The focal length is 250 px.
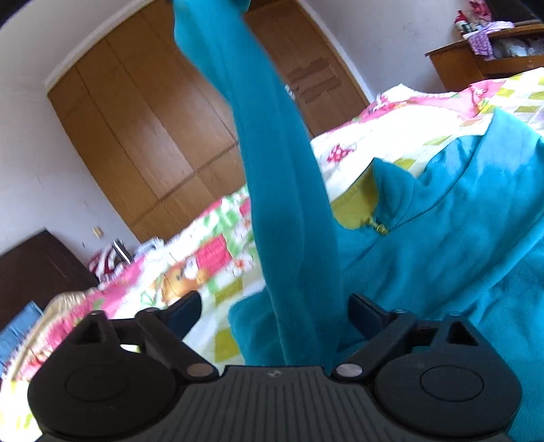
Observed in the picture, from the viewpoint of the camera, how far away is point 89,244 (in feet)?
4.753

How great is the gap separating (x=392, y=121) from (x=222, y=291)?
0.466 meters

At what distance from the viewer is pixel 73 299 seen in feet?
2.590

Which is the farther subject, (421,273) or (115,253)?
(115,253)

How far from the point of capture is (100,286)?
997mm

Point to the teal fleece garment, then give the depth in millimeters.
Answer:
(442, 238), 193 millimeters

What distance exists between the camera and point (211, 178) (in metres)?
2.017

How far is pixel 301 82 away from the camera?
2307 millimetres

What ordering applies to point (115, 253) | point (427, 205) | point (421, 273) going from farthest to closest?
1. point (115, 253)
2. point (427, 205)
3. point (421, 273)

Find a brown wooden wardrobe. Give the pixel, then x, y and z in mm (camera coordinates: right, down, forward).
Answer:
[153,136], at (-996, -832, 1822)

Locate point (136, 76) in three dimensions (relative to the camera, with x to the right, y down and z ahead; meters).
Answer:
(-1.173, -1.371, 1.610)

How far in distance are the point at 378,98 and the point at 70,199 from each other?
2.069m

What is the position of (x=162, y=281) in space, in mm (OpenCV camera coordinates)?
(-243, 97, 512)

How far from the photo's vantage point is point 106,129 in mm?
1722

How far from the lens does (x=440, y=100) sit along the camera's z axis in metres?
0.433

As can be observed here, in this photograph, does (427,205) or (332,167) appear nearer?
(427,205)

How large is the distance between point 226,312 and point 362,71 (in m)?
2.948

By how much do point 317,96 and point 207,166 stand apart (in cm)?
141.8

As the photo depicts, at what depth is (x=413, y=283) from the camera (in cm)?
18.2
